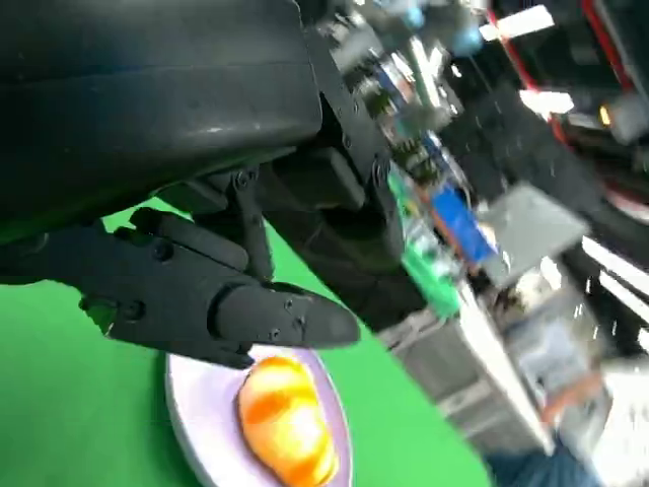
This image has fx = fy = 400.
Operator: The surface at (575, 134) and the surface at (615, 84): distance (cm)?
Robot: My estimate is 88.9 cm.
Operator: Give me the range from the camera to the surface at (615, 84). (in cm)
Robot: I'd say 452.4 cm.
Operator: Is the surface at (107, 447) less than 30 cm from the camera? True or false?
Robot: True.
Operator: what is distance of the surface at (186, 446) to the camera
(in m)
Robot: 0.232 m from the camera.
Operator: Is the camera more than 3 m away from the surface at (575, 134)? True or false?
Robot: True.
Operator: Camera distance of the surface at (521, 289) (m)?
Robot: It's about 5.031 m away.
